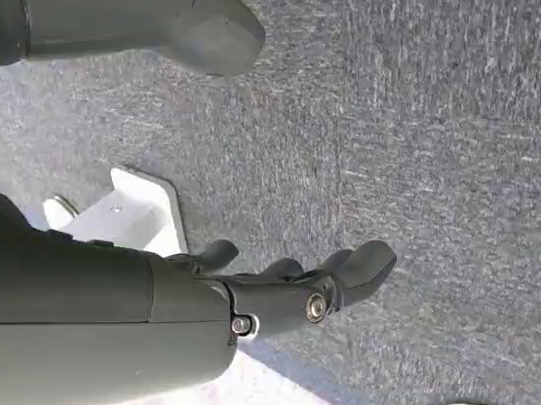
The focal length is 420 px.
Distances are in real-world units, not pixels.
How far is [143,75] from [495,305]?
2.647 ft

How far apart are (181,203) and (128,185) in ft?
0.569

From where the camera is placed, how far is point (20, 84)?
4.532 ft

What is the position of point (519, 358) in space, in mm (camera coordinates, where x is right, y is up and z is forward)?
(369, -232, 609)

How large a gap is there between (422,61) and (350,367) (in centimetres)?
61.8

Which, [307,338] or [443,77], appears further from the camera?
[307,338]

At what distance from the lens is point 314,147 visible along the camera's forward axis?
2.293ft

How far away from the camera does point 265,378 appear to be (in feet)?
3.562

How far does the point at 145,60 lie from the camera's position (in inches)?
35.70

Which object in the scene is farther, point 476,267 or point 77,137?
point 77,137

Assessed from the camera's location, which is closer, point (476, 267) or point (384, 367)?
point (476, 267)

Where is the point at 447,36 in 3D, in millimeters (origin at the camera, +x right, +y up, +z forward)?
(210, 197, 501)

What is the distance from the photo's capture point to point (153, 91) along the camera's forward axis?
3.041 feet

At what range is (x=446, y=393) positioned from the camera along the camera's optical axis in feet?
2.374

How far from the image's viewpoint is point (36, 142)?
149.7 centimetres

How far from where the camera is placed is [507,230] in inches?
21.50

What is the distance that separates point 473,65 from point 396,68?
0.097m

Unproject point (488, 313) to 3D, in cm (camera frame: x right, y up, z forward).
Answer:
(32.3, -16.5, 61.1)

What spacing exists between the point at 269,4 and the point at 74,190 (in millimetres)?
1081

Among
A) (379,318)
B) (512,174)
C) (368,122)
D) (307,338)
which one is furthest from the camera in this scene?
(307,338)

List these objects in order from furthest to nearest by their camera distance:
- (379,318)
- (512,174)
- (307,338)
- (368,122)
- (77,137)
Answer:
1. (77,137)
2. (307,338)
3. (379,318)
4. (368,122)
5. (512,174)

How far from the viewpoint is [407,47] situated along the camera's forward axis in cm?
53.6

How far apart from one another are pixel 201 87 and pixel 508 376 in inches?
28.60
